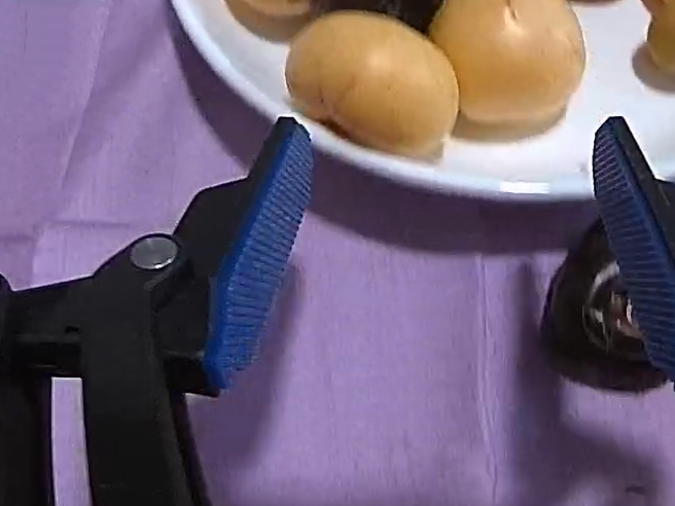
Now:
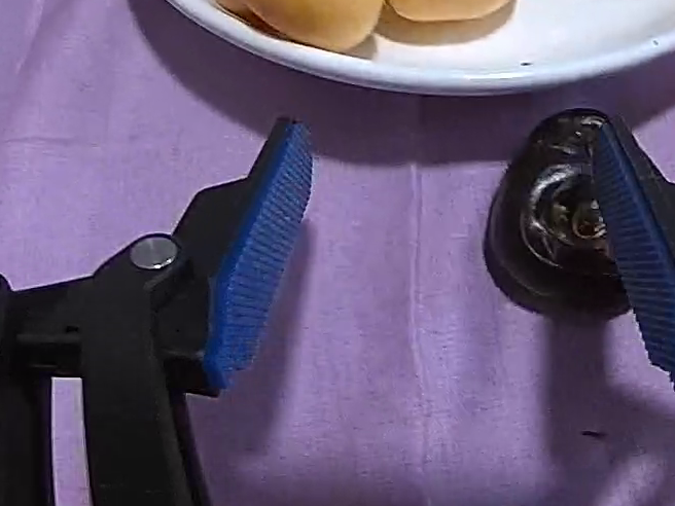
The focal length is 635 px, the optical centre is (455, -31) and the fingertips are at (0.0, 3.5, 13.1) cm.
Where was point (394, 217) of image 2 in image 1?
[461, 304]
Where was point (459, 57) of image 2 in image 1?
[521, 159]
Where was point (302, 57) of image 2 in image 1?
[381, 164]
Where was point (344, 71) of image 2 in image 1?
[422, 180]
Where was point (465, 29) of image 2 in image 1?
[523, 128]
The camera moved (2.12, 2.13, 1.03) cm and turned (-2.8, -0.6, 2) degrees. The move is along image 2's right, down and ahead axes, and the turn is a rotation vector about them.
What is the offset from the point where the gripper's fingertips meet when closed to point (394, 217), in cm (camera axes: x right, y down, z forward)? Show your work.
In image 1: (461, 304)
Lens distortion: large, but it has little effect on this depth
Corrected for the turn = (461, 304) rotated by (2.8, 0.6, -2) degrees = (478, 265)
Parallax in x = 478 − 394 = 84 px
Pixels from centre = 478 − 455 = 23 px
Depth = (focal length × move right − pixels from centre × move ahead) / parallax = (635 × 2.12 − 23 × 1.03) / 84 = (1346.2 − 23.69) / 84 = 1322.51 / 84 = 15.7 cm
Right of the camera ≈ -1.6 cm
Down from the camera ≈ 6.5 cm
Offset = (right, down, depth) − fingertips = (-1.6, 6.5, 15.7) − (0.0, 3.5, 13.1) = (-1.6, 3.0, 2.6) cm
Is that point where the fingertips would close? no
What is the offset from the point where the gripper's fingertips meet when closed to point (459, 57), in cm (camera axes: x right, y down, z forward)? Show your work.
In image 1: (521, 159)
Lens distortion: small
Corrected for the turn = (521, 159) rotated by (2.8, 0.6, -2) degrees = (533, 123)
Parallax in x = 533 − 459 = 74 px
Pixels from centre = 533 − 455 = 78 px
Depth = (focal length × move right − pixels from centre × move ahead) / parallax = (635 × 2.12 − 78 × 1.03) / 74 = (1346.2 − 80.34) / 74 = 1265.86 / 74 = 17.1 cm
Right of the camera = (x − centre x) × depth / focal length = (459 − 455) × 17.1 / 635 = 0.1 cm
Down from the camera = (y − centre y) × depth / focal length = (57 − (-31)) × 17.1 / 635 = 2.4 cm
Offset = (right, down, depth) − fingertips = (0.1, 2.4, 17.1) − (0.0, 3.5, 13.1) = (0.1, -1.1, 4.0) cm
Is that point where the fingertips would close? no
